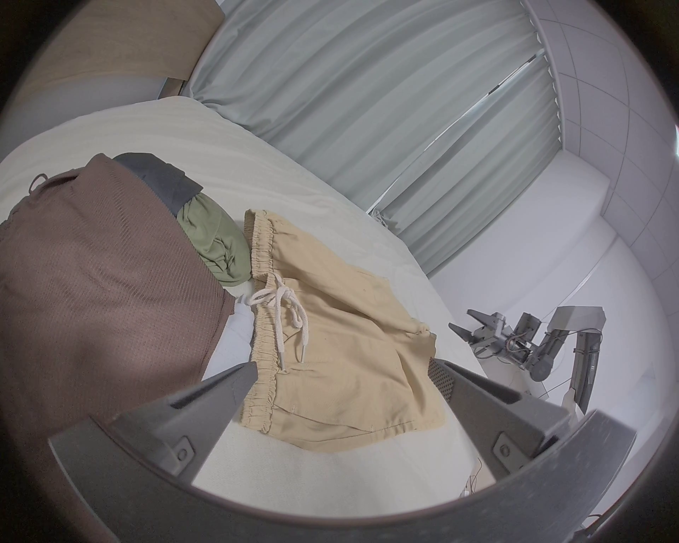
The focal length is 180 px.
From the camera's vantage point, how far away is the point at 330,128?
0.893m

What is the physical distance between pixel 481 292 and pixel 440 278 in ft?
1.779

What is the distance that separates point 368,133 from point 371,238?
67.9 cm

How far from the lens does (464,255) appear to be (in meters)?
1.957

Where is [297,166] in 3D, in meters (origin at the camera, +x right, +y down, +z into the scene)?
(-0.231, -0.589, 0.923)

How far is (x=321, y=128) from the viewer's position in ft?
2.902

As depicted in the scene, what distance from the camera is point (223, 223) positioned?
216mm

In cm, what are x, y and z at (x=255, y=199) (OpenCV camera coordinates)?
(-19.0, -16.3, 37.7)

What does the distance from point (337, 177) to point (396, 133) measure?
1.591 ft

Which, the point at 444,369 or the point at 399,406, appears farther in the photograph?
the point at 399,406

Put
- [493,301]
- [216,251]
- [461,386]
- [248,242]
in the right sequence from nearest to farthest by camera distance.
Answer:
[461,386] < [216,251] < [248,242] < [493,301]

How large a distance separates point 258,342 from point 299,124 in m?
1.122

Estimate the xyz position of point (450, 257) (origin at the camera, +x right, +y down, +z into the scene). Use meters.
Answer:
(1.367, -0.175, 2.060)

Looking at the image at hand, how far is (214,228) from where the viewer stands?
19.9cm

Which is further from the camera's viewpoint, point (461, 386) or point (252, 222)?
point (252, 222)

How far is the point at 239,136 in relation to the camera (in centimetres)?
60.9

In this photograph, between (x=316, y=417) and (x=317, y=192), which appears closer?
(x=316, y=417)

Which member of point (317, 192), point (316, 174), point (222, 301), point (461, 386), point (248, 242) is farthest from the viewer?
point (316, 174)

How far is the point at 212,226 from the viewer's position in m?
0.199

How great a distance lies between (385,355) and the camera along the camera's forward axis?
28.8 cm

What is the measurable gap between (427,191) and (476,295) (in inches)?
56.32

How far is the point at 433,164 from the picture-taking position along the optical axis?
1176 mm

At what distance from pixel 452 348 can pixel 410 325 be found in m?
0.461
